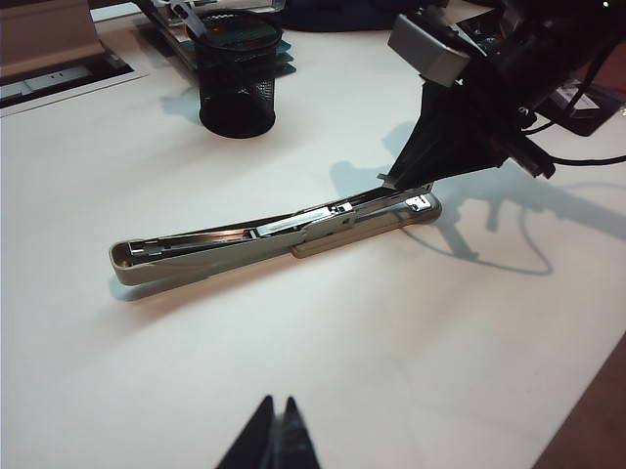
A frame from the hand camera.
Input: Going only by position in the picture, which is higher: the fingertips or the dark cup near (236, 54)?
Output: The dark cup near (236, 54) is higher in the picture.
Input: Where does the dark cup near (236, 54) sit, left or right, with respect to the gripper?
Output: Going by the photo, left.
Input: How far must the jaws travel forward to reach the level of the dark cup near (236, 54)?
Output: That'd be 39.7 centimetres.
